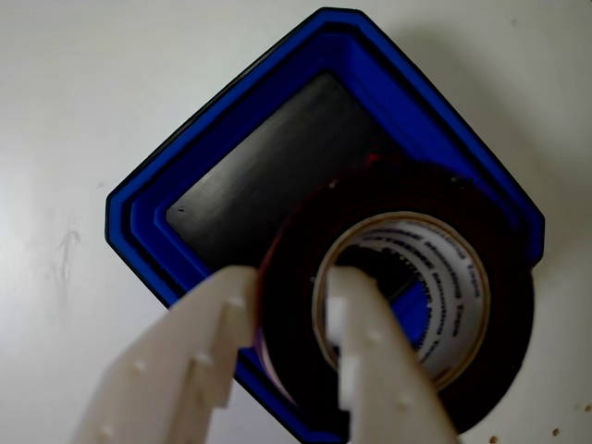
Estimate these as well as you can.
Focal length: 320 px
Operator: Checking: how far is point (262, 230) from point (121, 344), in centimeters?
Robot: 13.0 centimeters
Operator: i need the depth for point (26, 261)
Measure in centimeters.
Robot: 23.1 centimeters
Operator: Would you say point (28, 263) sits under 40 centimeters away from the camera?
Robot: yes
